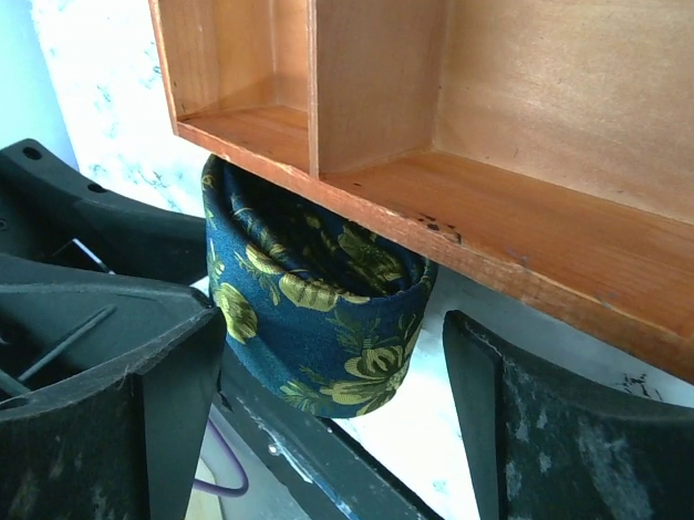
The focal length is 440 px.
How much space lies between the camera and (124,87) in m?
0.336

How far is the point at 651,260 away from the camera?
0.284 ft

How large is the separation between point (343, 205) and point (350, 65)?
3.4 cm

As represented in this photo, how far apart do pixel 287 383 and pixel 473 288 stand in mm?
69

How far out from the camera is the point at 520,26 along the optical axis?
0.357 feet

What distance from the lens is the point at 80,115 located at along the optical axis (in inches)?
18.31

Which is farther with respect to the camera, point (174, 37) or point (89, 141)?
point (89, 141)

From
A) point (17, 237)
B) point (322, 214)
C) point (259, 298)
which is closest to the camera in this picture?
point (259, 298)

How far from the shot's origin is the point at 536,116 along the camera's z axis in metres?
0.114

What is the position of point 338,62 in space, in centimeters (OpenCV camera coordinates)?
(-0.2, -4.7, 10.3)

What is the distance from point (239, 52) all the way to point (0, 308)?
13.7cm

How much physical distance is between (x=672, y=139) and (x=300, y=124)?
0.114 meters

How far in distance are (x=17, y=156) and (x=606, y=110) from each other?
0.781 feet

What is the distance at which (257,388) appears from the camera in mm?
345

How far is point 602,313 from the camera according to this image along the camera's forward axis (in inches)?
2.95

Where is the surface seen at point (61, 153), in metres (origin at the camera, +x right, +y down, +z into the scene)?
(-0.381, -0.142, 0.574)

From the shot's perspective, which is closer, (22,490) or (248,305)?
(22,490)

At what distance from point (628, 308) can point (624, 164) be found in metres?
0.046

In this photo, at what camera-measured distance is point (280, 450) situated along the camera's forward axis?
0.345 m

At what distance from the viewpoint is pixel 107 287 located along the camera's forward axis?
0.160 meters

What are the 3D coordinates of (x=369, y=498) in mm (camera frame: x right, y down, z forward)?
(14, 148, 265)

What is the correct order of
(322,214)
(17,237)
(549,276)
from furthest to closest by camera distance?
(17,237) → (322,214) → (549,276)

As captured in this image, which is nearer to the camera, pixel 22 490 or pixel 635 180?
pixel 22 490
